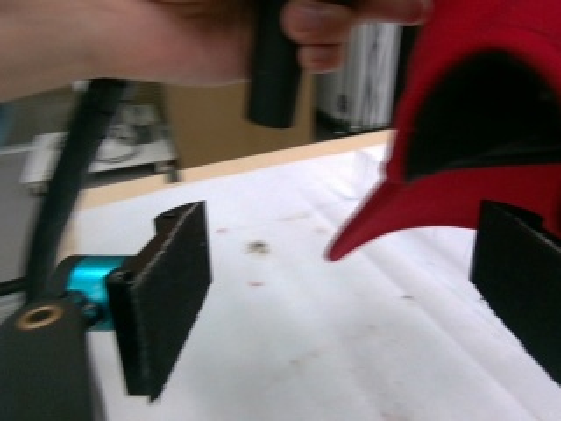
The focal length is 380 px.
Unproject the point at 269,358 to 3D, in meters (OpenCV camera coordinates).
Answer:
(-0.008, 0.110, 0.283)

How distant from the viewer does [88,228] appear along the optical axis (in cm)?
44.5

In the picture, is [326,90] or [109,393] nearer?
[109,393]

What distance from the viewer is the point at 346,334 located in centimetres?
30.0

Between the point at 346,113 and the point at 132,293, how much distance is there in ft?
7.428

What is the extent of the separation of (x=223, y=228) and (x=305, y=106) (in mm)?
1716

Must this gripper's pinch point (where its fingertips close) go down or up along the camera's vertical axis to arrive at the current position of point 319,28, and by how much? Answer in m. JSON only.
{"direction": "up", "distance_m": 0.074}

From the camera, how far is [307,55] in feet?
0.492

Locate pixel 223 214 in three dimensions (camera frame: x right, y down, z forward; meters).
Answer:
(-0.067, 0.005, 0.459)

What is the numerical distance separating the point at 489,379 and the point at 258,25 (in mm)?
271

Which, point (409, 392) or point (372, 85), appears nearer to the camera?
point (409, 392)

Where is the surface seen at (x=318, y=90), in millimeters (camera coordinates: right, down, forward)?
(241, -761, 2399)

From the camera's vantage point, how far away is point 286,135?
2.079 m

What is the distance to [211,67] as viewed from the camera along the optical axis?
0.149 meters

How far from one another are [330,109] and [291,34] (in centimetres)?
229.7

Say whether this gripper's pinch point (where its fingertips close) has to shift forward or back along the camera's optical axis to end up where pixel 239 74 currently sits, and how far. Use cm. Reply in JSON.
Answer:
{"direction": "forward", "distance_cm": 4.9}

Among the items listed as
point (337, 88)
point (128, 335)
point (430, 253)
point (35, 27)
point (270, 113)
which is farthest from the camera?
point (337, 88)

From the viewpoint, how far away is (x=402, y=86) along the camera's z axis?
137.1 centimetres

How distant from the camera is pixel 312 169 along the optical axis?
1.837 feet

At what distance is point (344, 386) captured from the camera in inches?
10.28

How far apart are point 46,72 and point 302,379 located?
0.234 meters

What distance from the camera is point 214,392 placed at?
26.3 cm

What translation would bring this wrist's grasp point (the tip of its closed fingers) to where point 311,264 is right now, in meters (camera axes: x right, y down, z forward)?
(0.016, 0.046, 0.264)

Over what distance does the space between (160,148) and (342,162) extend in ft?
5.819

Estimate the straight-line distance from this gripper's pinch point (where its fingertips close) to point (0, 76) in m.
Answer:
0.119

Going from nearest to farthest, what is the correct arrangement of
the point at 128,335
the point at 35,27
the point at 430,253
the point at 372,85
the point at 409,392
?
the point at 128,335
the point at 35,27
the point at 409,392
the point at 430,253
the point at 372,85

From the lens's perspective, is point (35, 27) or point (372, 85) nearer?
point (35, 27)
